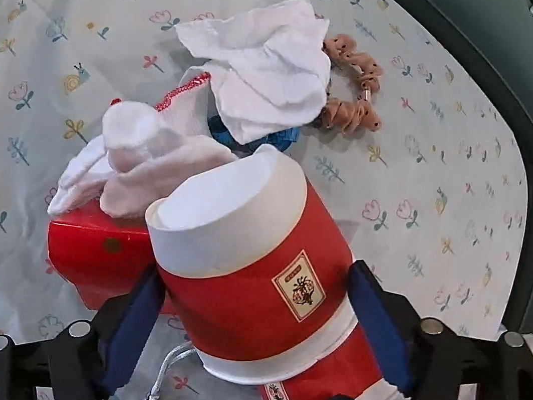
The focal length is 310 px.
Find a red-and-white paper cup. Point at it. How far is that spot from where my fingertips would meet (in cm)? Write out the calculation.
Where the fingertips would meet: pixel (252, 263), depth ≈ 13.1 cm
Red-and-white paper cup: pixel (253, 259), depth ≈ 9.4 cm
Forward = object depth − fingertip depth = 9.4 − 13.1 = -3.7 cm
Right of the fingertips ≈ 0.0 cm
Down from the fingertips ≈ -1.1 cm
Total distance = √(forward² + right² + down²) = √((-3.7)² + 0.0² + (-1.1)²) = 3.9 cm
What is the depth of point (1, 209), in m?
0.136
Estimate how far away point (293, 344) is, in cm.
10.5
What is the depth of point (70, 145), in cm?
15.6
